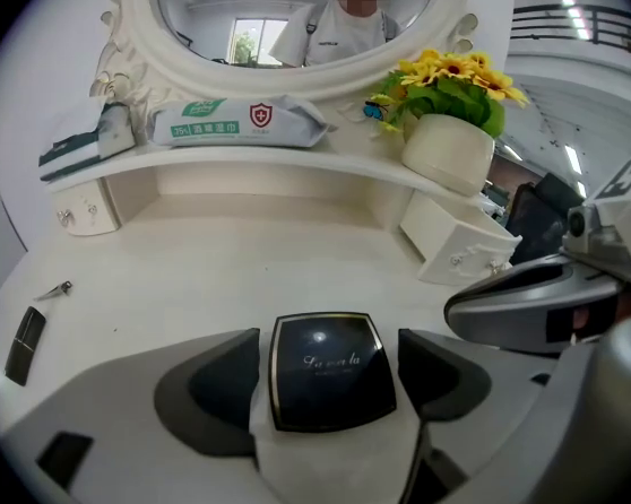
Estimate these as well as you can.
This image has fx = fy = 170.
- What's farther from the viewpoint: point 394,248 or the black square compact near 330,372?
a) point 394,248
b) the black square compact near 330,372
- a)
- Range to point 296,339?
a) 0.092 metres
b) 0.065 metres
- a)
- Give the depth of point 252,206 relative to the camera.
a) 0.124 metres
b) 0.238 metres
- b)
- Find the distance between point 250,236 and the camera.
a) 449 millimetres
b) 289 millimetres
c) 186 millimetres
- c)
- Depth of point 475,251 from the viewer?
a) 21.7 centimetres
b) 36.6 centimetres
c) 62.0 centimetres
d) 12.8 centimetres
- d)
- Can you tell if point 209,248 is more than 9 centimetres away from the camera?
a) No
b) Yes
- b)
